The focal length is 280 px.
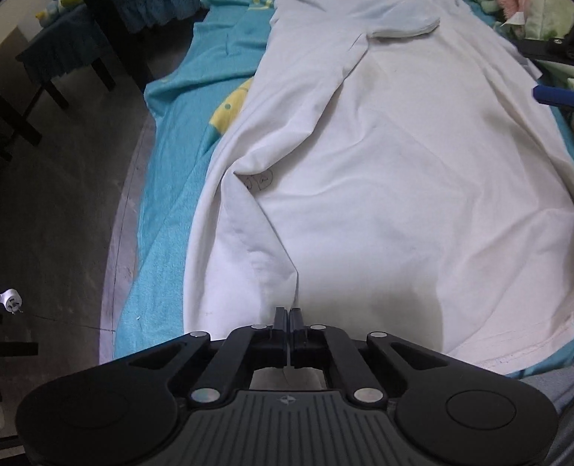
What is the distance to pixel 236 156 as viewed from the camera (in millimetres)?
199

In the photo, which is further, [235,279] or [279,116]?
[279,116]

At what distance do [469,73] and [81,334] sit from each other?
1.07m

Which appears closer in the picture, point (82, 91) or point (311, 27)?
point (311, 27)

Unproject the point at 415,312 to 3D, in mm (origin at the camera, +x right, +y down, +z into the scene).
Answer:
(87, 53, 168)

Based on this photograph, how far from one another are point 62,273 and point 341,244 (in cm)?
90.9

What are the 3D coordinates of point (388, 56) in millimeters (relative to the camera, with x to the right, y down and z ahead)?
(113, -200, 251)

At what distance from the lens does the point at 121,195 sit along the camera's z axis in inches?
28.49

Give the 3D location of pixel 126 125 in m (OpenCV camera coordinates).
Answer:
(-0.567, -0.388, 0.814)

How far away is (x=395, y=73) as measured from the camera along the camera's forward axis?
0.798 ft

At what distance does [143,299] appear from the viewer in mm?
188

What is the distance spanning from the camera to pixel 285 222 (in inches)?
7.69

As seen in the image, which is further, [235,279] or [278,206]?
[278,206]

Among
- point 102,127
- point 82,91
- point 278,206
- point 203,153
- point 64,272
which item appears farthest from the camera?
point 82,91

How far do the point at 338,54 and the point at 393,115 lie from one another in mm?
89

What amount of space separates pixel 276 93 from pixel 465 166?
0.17 metres

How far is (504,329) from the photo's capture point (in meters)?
0.16

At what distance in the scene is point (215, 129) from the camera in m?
0.23

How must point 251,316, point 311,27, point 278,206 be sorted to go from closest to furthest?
point 251,316 → point 278,206 → point 311,27

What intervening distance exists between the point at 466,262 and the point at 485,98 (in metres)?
0.21

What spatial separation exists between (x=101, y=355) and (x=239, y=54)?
2.689 ft

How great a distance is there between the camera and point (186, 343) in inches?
3.37

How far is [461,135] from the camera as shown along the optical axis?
217 mm
